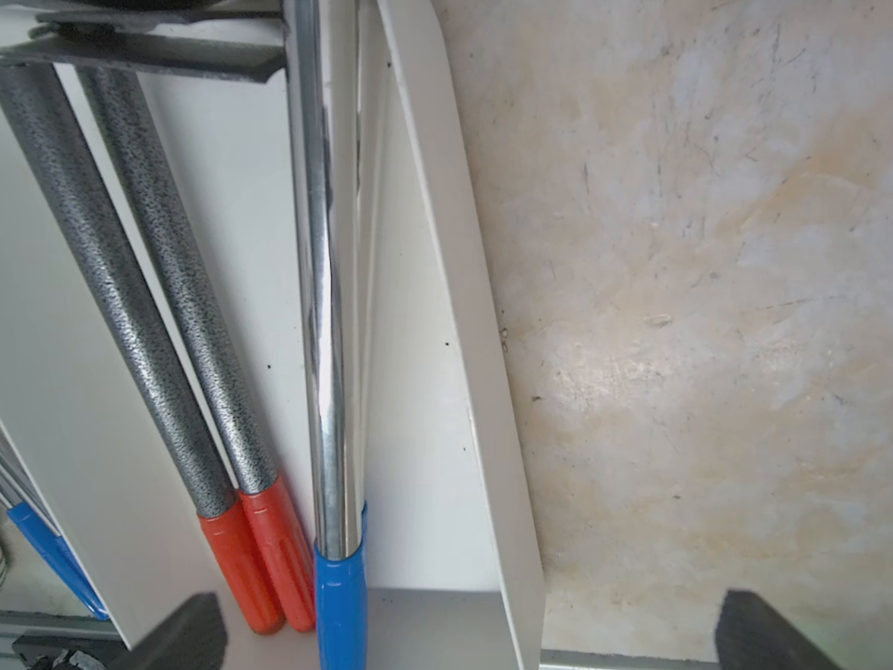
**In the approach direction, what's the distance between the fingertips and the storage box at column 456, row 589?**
155mm

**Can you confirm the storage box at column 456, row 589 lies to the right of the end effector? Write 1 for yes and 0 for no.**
0

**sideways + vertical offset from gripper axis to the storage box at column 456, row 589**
left: 14mm, down: 208mm

